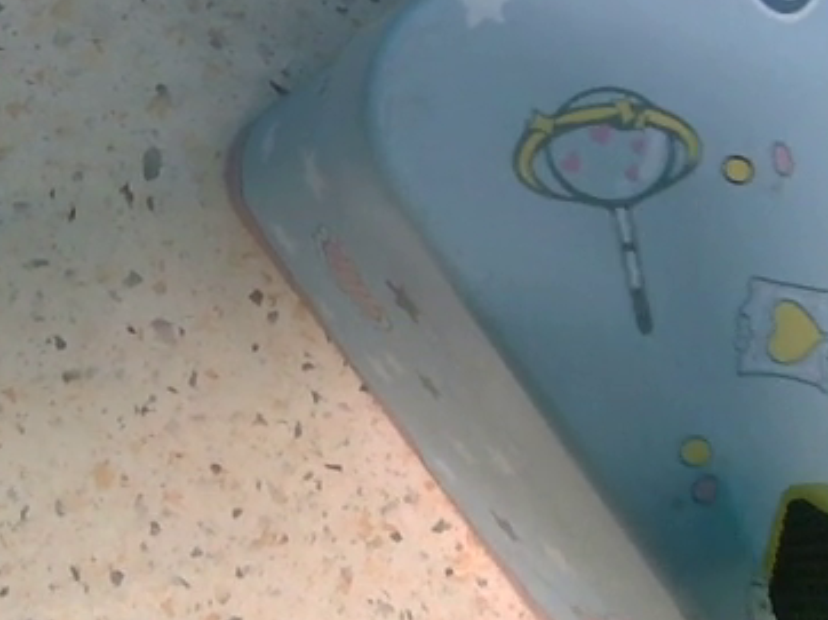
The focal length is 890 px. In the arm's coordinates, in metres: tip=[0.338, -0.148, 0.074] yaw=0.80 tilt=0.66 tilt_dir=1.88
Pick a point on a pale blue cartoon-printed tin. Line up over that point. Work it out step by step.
Pale blue cartoon-printed tin: at (662, 213)
Where the gripper would land: (202, 434)
Error right in the image ≈ 0.032 m
Error up in the image ≈ 0.033 m
Image right, in the arm's axes = (cos(yaw), sin(yaw)) = (cos(0.80), sin(0.80)) = (0.697, 0.717)
Image up, in the arm's axes = (-sin(yaw), cos(yaw)) = (-0.717, 0.697)
Move = error right × image right + error up × image up = 0.032 × (0.697, 0.717) + 0.033 × (-0.717, 0.697) = (-0.001, 0.046) m
New position = tip + move = (0.338, -0.148) + (-0.001, 0.046) = (0.337, -0.102) m
Distance to move = √((-0.001)² + 0.046²) = 0.046 m
Lined up before the move (within 0.02 m)? 0.046 ≥ 0.02, so no
